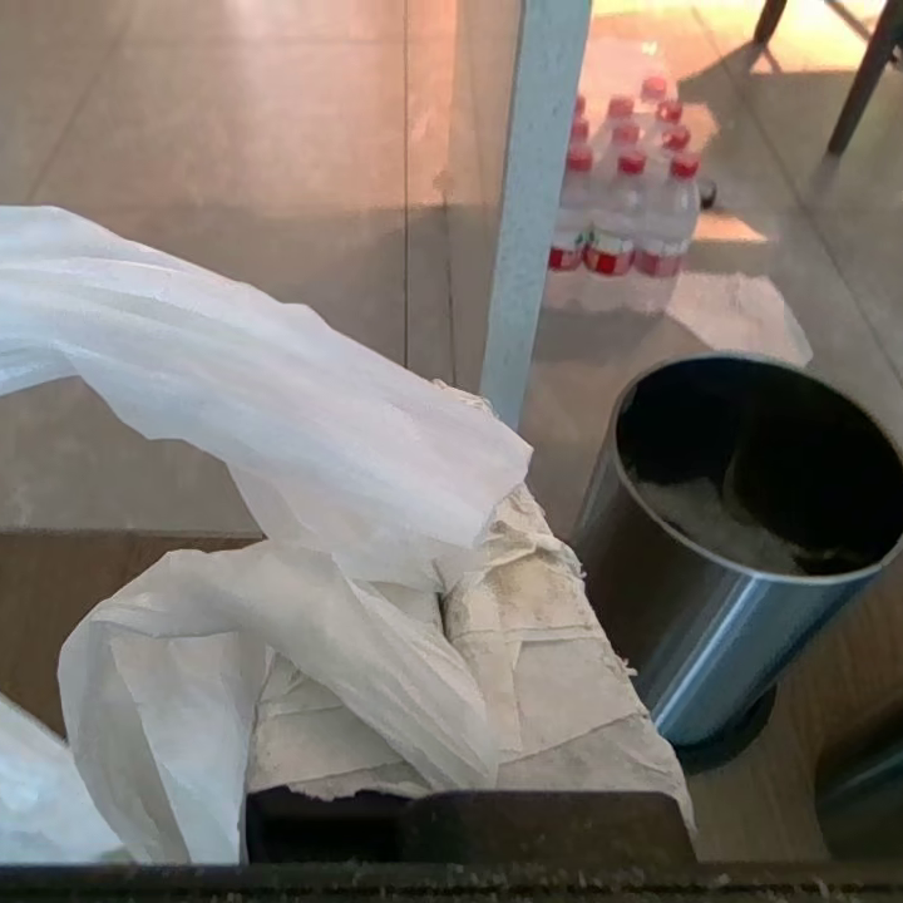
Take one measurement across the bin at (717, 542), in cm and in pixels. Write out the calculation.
Physical size ≈ 18.4 cm
Edges: (601, 450), (823, 625)
Size in pixels = sqrt((823 - 601)^2 + (625 - 450)^2) = 283 px
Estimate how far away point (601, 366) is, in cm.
103.3
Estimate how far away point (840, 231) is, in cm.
122.1
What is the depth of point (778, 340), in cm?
106.4
